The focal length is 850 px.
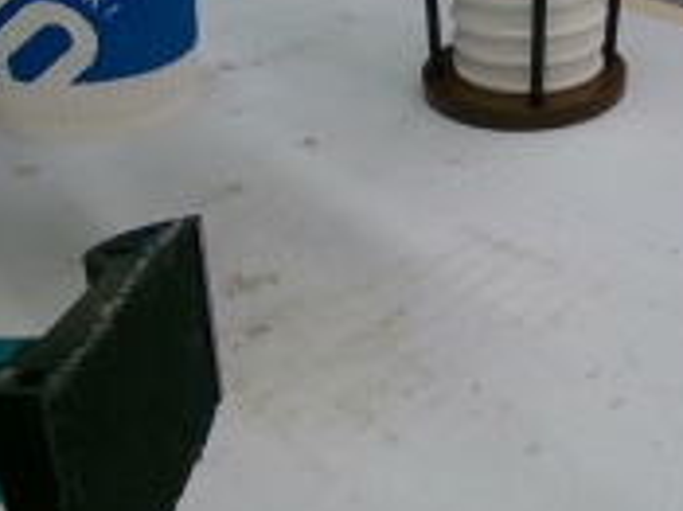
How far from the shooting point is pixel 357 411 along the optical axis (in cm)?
26.6

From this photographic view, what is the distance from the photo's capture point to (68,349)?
0.079m

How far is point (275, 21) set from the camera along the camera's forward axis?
1.891ft

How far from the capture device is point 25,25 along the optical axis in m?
0.213

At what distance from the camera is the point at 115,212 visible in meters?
0.390

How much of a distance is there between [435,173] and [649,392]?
0.163m

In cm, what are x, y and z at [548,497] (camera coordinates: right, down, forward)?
(5.8, 6.7, 22.8)

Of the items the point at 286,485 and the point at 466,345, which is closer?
the point at 286,485

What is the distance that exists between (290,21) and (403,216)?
261 mm

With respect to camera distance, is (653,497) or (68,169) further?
(68,169)

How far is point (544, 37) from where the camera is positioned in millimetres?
388

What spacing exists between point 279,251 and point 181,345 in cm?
24.7

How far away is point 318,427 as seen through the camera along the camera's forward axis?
0.263 m

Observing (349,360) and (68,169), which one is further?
(68,169)

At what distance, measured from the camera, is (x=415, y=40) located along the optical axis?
0.525 metres

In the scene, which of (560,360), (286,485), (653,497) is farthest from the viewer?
(560,360)

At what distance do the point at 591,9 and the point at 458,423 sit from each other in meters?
0.241

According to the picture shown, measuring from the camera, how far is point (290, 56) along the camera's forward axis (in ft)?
1.710

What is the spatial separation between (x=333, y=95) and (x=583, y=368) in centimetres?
24.9

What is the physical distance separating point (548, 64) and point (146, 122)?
0.774 feet

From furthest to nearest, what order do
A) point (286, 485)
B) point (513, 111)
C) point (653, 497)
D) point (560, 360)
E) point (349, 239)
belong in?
point (513, 111) > point (349, 239) > point (560, 360) > point (286, 485) > point (653, 497)

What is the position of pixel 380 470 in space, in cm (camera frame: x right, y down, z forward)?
(1.2, 6.3, 24.5)

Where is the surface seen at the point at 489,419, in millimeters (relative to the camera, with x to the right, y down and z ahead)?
(46, 50, 255)
